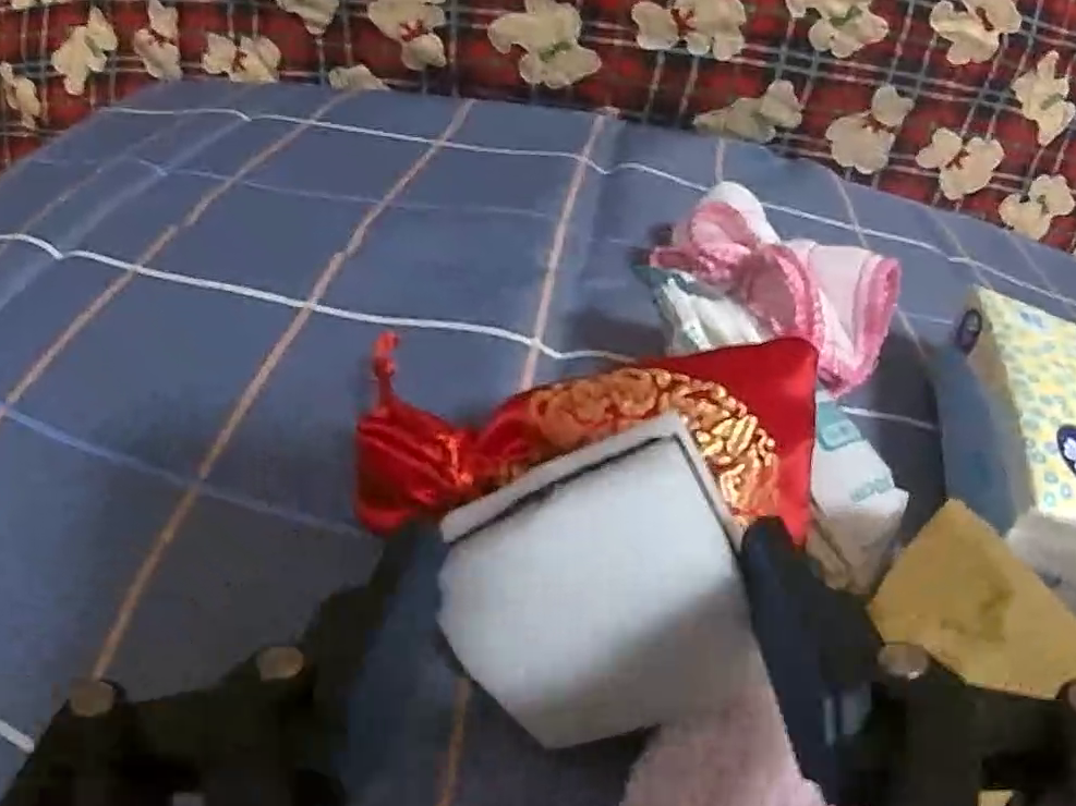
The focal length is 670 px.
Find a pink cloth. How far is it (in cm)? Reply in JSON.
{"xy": [830, 294], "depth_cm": 23.3}
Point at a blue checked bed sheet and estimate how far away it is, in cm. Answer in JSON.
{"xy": [67, 447], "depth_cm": 16.1}
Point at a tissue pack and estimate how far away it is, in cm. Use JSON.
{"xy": [1060, 452], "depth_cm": 16.1}
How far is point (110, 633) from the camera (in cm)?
12.4
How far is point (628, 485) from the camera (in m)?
0.108
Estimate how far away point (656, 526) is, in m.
0.109
